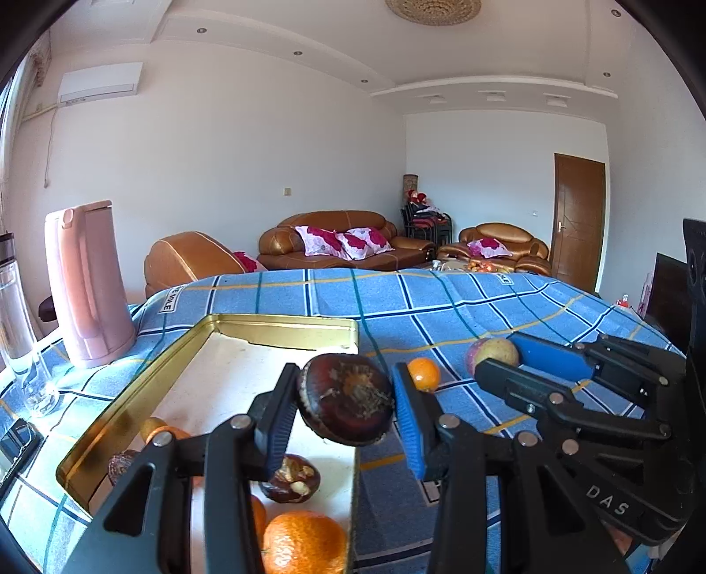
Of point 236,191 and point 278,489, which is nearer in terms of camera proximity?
point 278,489

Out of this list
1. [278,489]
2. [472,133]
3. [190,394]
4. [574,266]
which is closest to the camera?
[278,489]

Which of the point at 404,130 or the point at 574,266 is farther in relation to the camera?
the point at 404,130

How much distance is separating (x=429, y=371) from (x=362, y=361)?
6.46 inches

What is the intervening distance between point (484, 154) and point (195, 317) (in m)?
4.473

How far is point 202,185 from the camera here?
2034 mm

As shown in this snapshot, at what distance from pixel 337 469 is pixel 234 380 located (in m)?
0.151

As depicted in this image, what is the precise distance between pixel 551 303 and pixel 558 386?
44.7cm

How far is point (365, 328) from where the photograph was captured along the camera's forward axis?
0.372 m

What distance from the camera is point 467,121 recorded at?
130.69 inches

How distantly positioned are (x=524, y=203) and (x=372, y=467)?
14.095 ft

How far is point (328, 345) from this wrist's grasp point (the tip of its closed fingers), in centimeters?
19.4

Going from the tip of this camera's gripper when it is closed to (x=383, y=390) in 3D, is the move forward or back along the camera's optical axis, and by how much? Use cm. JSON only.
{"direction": "back", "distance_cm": 2.9}

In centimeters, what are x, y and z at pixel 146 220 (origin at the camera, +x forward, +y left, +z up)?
(173.5, 166.5, 68.6)

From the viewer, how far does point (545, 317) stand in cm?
38.1

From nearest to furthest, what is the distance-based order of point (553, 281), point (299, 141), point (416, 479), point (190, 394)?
point (416, 479)
point (190, 394)
point (553, 281)
point (299, 141)

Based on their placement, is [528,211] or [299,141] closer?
[299,141]

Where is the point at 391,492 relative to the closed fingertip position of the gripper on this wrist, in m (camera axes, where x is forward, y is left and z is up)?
(0.021, -0.032, -0.097)

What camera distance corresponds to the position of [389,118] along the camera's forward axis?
365.9cm

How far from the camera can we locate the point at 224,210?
2271 millimetres

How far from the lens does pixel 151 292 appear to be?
61.81 inches

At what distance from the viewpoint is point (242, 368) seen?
0.281 metres

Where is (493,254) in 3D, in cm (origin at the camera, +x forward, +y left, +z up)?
(293.6, -183.4, 59.1)

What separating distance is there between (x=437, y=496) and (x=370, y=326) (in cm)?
25.6

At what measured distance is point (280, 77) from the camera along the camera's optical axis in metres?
2.169

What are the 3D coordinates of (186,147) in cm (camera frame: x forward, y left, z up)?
(179.3, 140.1, 136.8)

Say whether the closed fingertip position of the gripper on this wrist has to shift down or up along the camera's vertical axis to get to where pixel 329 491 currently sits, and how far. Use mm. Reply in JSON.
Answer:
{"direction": "down", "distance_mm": 92}
